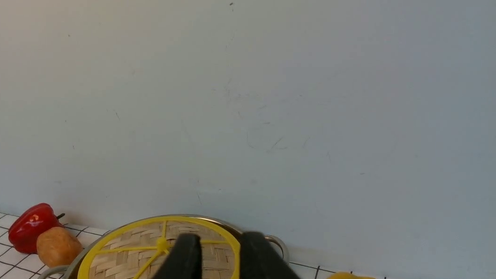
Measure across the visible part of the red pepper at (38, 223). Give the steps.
Actual size ~ 8.9 cm
Edges: (14, 247), (52, 210)
Size in pixels = sqrt((52 - 14)**2 + (247 - 210)**2) = 53 px
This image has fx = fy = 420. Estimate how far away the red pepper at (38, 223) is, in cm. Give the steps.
Depth = focal length * actual size / size in pixels = 420 * 8.9 / 53 = 70.5 cm
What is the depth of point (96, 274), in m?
0.56
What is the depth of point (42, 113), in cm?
75.2
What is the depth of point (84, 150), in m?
0.75
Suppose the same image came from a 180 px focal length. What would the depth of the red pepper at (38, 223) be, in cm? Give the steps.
Depth = focal length * actual size / size in pixels = 180 * 8.9 / 53 = 30.2 cm
